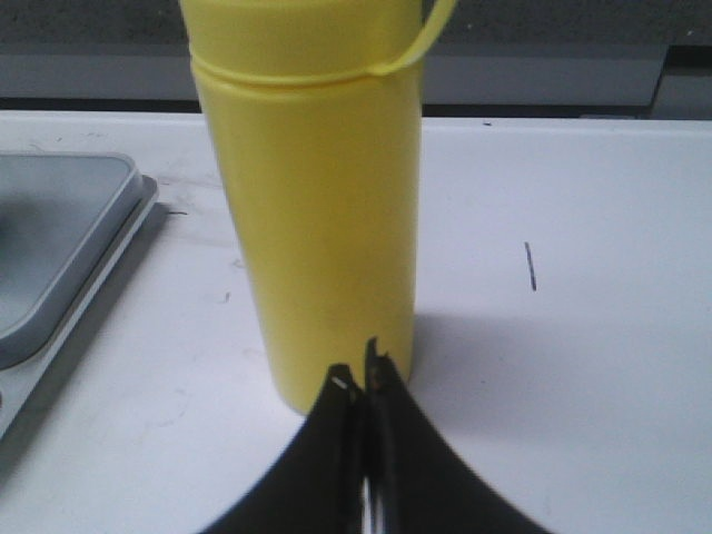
Q: How far away does the point at (207, 285) sit from the point where this was shot?
Options: 128 cm | 78 cm | 28 cm | 47 cm
A: 28 cm
Q: How far into the scene is the point at (152, 471), counting from the camera?
Options: 117 cm | 21 cm | 66 cm | 37 cm
A: 21 cm
Q: The point at (325, 60) closer than the point at (631, 240)?
Options: Yes | No
A: Yes
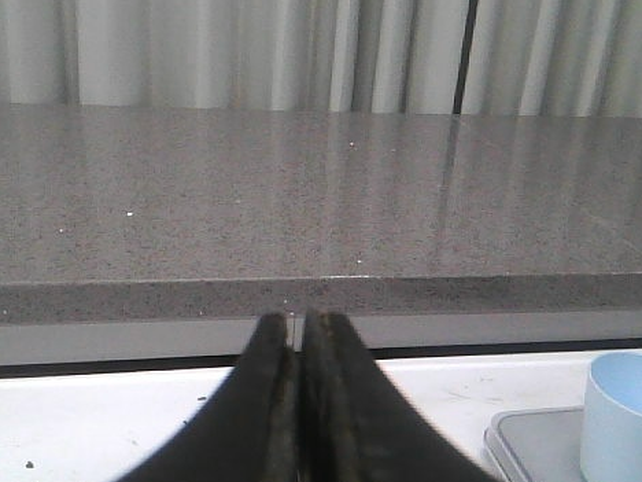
Q: How far away does the point at (199, 308) sit from the point where this was shot?
Options: 62 cm | 41 cm
A: 62 cm
Q: How far into the scene is the point at (397, 272), counting from the camera?
Options: 64 cm | 111 cm
A: 64 cm
Q: The point at (405, 416) closer than the point at (144, 118)?
Options: Yes | No
A: Yes
